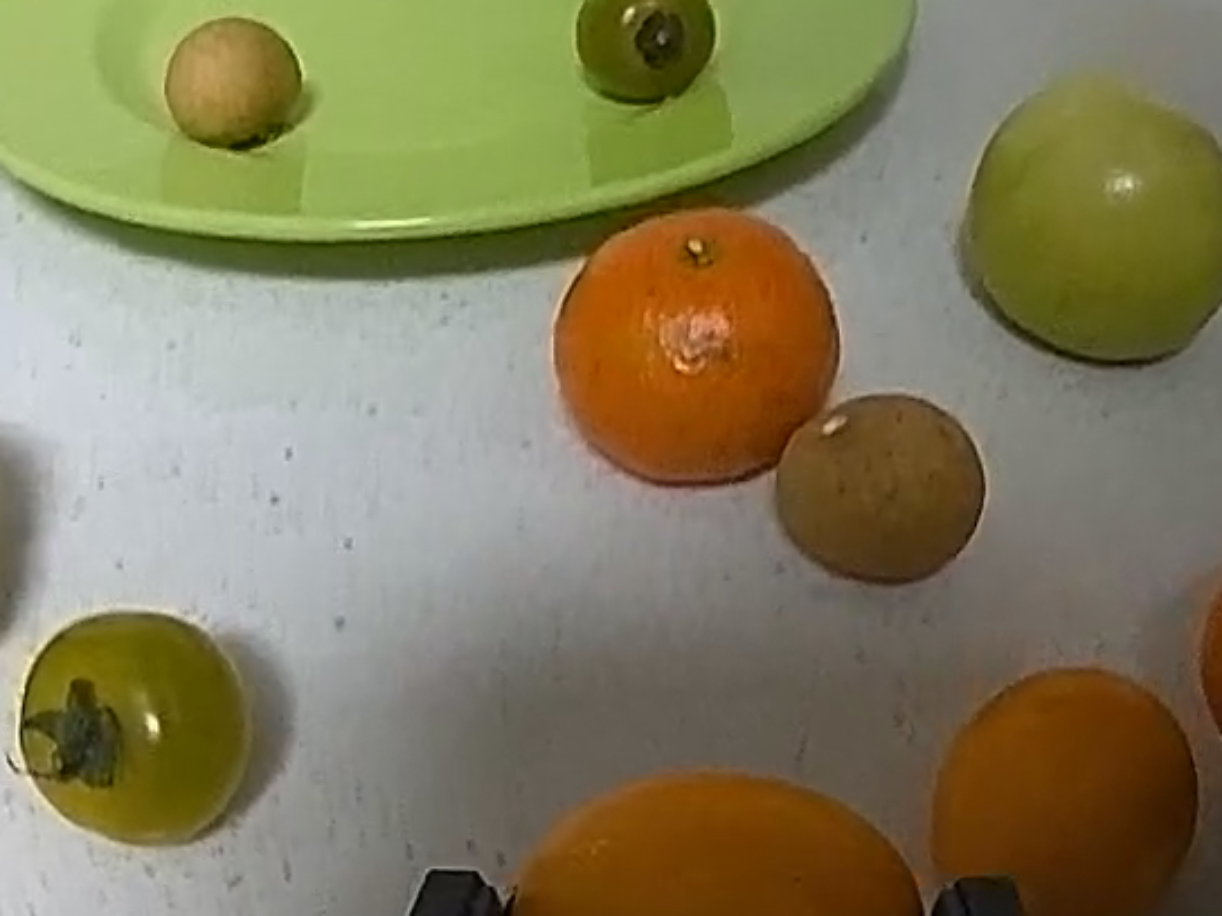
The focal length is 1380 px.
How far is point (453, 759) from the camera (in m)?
0.177
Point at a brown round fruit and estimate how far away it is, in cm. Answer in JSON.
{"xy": [876, 485], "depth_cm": 18.7}
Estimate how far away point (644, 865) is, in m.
0.113
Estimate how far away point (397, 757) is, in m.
0.176
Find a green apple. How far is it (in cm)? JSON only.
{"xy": [1103, 217], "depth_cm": 21.4}
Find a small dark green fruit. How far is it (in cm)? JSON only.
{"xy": [647, 34], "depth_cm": 25.7}
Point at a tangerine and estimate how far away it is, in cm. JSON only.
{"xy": [694, 345], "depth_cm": 19.1}
